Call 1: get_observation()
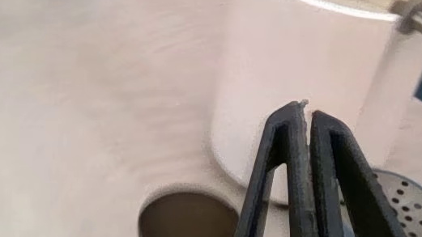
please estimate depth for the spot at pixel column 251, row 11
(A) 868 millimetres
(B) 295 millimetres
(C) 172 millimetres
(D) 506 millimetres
D
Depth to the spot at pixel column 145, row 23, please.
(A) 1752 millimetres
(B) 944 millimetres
B
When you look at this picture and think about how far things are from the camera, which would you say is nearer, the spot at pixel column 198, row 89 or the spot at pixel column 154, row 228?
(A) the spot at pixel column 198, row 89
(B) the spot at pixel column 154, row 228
B
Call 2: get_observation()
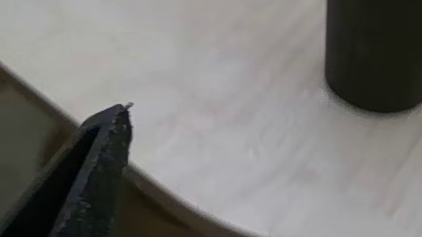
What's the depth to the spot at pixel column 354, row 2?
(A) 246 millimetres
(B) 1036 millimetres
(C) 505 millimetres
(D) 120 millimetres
A
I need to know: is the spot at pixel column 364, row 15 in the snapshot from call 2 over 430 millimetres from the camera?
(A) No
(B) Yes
A
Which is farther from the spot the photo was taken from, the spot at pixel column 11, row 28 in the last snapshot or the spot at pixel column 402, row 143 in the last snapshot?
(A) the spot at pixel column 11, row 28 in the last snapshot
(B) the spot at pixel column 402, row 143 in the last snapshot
A
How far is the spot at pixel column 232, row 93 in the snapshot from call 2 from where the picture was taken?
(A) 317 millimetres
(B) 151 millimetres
A
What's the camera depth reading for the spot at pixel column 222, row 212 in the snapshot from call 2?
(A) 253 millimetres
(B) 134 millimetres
A
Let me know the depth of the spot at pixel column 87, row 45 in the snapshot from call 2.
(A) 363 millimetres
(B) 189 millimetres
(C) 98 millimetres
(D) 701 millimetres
A
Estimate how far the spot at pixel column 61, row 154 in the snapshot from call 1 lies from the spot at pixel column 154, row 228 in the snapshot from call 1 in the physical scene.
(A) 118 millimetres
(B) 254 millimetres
B
